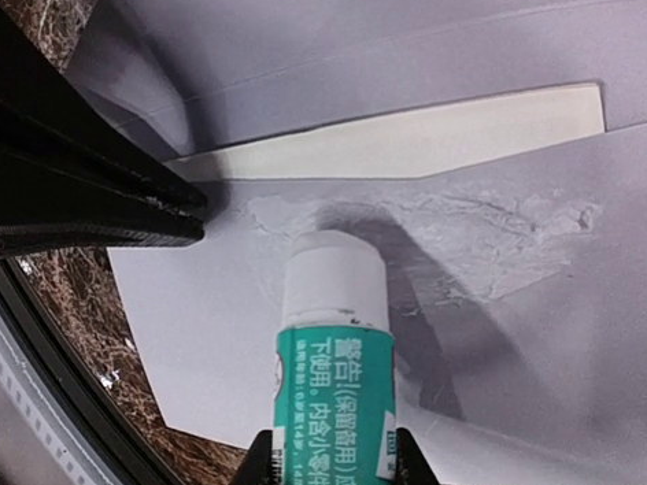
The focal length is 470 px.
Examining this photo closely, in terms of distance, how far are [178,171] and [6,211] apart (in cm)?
5.7

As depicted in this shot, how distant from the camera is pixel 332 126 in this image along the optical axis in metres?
0.099

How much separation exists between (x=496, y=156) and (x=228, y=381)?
0.335ft

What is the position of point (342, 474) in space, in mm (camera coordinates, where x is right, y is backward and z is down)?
(3, -70, 38)

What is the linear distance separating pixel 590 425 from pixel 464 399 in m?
0.031

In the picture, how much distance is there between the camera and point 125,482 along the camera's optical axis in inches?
7.99

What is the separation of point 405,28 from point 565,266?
0.187ft

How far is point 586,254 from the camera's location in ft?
0.270

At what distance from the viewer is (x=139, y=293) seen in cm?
14.8

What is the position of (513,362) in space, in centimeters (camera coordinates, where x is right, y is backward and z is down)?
(4.2, -9.6, 2.7)

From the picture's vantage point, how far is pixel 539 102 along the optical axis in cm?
7.8

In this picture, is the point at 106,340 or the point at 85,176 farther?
the point at 106,340

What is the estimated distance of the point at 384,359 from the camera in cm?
8.3

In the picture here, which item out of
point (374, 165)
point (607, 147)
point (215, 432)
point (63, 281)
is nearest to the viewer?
point (607, 147)

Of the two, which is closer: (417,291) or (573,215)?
(573,215)

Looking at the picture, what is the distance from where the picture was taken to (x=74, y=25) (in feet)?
0.423

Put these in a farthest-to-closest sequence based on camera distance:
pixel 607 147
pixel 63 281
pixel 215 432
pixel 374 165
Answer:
pixel 63 281 > pixel 215 432 > pixel 374 165 > pixel 607 147

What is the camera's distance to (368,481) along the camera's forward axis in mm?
71

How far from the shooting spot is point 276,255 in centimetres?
11.6

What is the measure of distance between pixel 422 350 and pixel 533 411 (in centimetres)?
3.1

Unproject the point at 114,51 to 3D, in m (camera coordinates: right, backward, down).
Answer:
(-0.062, -0.121, -0.055)

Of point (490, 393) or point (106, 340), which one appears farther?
point (106, 340)
